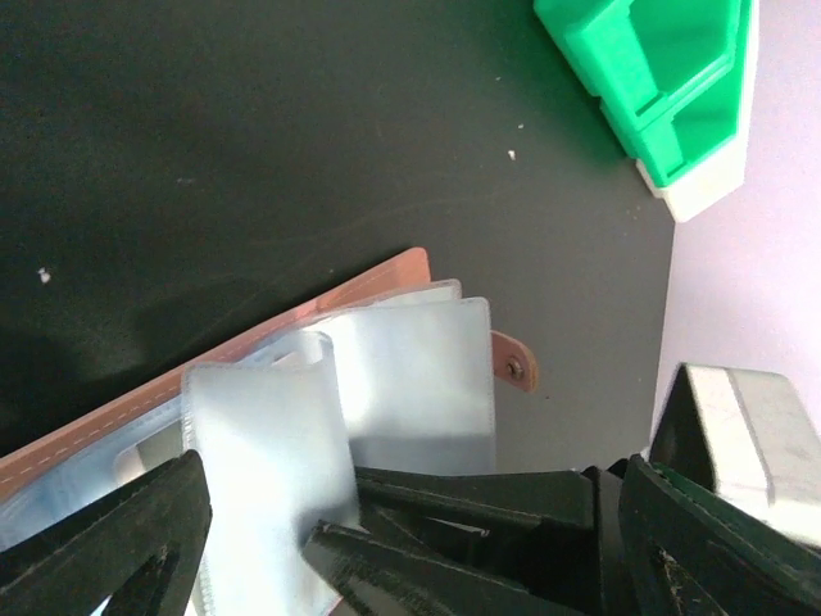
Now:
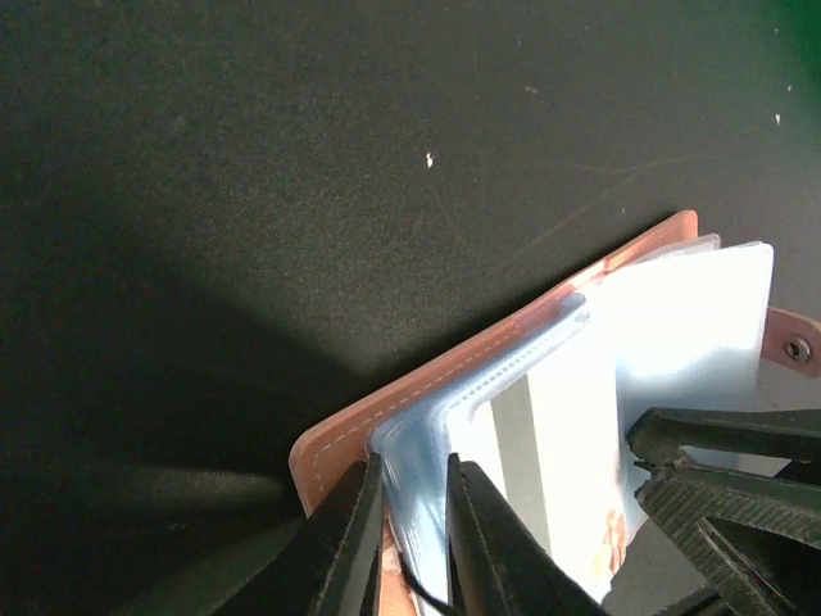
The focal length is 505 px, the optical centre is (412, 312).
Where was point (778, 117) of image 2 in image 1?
[511, 153]
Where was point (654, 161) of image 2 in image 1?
[366, 214]
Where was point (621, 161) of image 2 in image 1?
[322, 221]
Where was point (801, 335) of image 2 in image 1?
[515, 357]
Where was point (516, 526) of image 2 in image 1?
on the gripper
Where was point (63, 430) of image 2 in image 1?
out of view
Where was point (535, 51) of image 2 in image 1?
[185, 135]
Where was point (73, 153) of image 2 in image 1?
out of view
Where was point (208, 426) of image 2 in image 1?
out of view
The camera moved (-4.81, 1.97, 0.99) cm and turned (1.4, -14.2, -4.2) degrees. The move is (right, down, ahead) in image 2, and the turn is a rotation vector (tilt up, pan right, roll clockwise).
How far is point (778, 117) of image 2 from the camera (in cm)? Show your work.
Same point in image 1: (511, 153)
Lens distortion: small
Corrected for the turn = (511, 153) rotated by (-1.4, 14.2, 4.2) degrees = (662, 166)
Shift in x = 662 − 778 = -116 px
Pixels from centre = 662 − 412 = 250 px
Depth = (focal length × move right − pixels from centre × move ahead) ÷ shift = (505 × (-4.81) − 250 × 0.99) ÷ (-116) = (-2429.05 − 247.5) ÷ (-116) = -2676.55 ÷ (-116) = 23.1 cm
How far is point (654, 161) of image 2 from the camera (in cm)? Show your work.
Same point in image 1: (366, 214)
Lens distortion: small
Corrected for the turn = (366, 214) rotated by (-1.4, 14.2, 4.2) degrees = (499, 227)
Shift in x = 499 − 654 = -155 px
Pixels from centre = 499 − 412 = 87 px
Depth = (focal length × move right − pixels from centre × move ahead) ÷ shift = (505 × (-4.81) − 87 × 0.99) ÷ (-155) = (-2429.05 − 86.13) ÷ (-155) = -2515.18 ÷ (-155) = 16.2 cm
